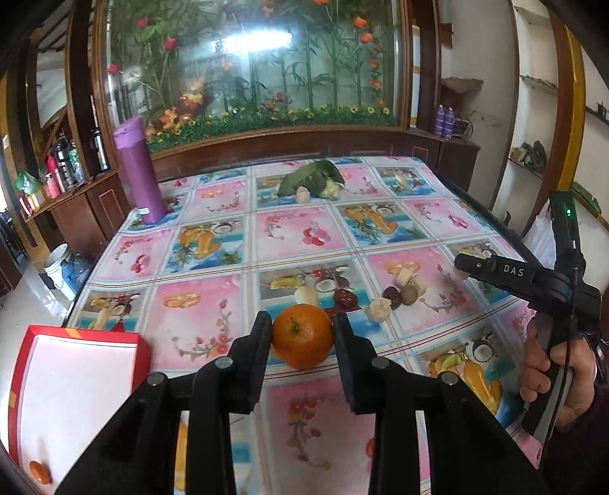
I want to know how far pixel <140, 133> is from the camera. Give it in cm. 31
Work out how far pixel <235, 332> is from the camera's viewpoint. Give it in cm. 23
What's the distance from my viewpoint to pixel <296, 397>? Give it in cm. 18
